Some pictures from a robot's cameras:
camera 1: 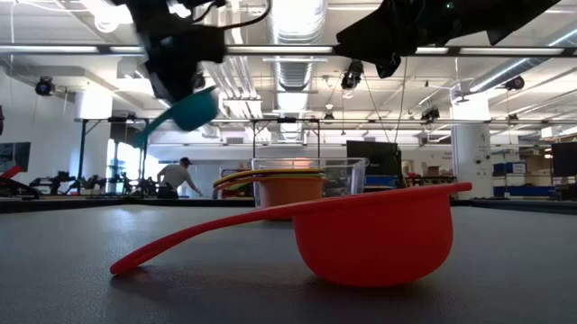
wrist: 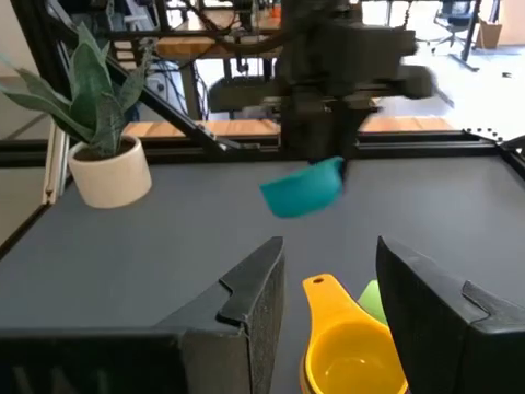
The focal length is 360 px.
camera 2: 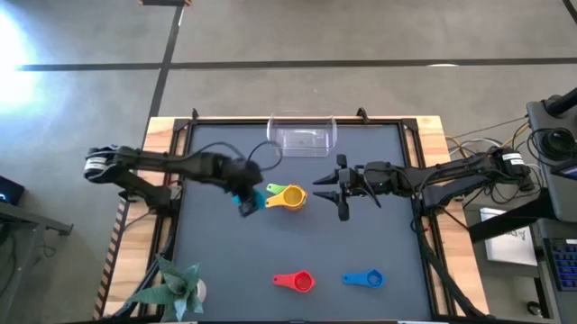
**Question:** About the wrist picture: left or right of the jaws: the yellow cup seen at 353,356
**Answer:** right

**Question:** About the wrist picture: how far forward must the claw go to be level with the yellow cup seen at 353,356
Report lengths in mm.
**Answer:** 111 mm

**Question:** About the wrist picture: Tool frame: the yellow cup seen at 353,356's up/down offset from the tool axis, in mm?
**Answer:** 150 mm down

